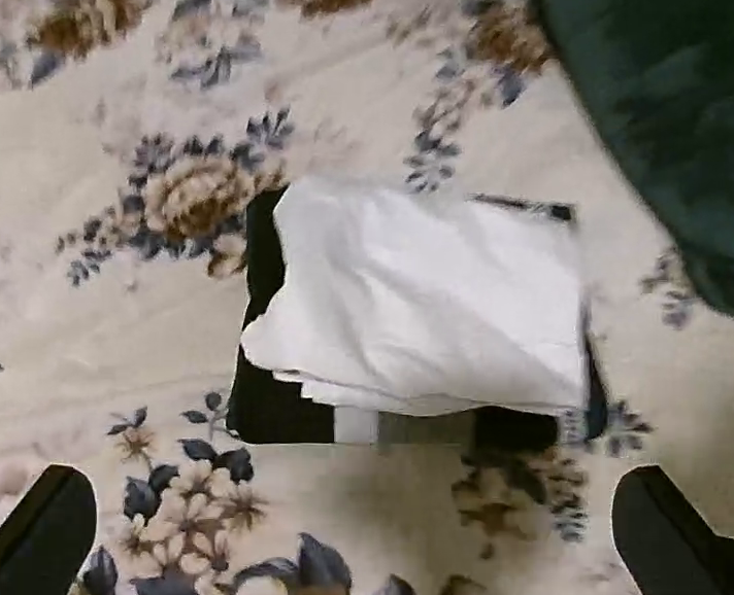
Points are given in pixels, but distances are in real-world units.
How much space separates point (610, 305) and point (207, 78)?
18.13 inches

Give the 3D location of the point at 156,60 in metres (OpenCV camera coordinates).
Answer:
(-0.231, -0.261, 0.634)

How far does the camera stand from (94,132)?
1.909 ft

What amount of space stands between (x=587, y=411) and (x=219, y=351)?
0.294 meters

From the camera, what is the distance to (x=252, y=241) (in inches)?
19.44

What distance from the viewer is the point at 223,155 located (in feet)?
1.891

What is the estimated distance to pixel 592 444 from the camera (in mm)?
474

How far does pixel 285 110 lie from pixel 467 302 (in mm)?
288

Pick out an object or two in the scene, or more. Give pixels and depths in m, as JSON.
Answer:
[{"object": "folded black garment", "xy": [264, 397], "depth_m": 0.441}]

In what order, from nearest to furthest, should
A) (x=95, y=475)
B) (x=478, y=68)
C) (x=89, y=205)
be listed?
(x=95, y=475) → (x=89, y=205) → (x=478, y=68)

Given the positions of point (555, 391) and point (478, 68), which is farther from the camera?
point (478, 68)

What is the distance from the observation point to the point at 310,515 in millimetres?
433

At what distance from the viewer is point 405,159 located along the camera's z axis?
0.592 metres

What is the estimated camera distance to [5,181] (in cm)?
54.4

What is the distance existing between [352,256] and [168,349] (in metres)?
0.168

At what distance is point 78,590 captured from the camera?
0.381 m

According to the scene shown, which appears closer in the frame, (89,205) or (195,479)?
(195,479)

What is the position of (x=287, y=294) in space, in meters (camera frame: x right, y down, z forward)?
(-0.051, -0.002, 0.406)
